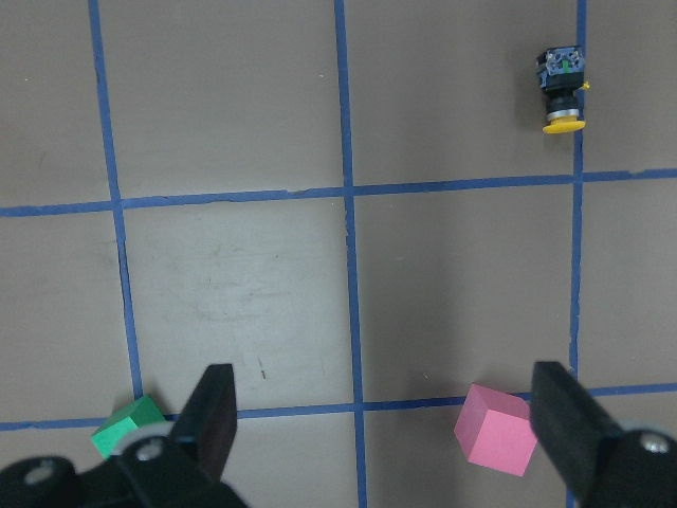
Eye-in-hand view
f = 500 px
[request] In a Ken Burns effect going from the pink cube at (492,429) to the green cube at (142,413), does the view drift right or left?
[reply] left
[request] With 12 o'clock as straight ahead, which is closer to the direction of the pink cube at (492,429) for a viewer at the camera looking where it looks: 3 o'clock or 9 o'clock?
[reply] 3 o'clock
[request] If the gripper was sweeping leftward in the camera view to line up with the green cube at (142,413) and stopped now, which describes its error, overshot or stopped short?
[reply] stopped short
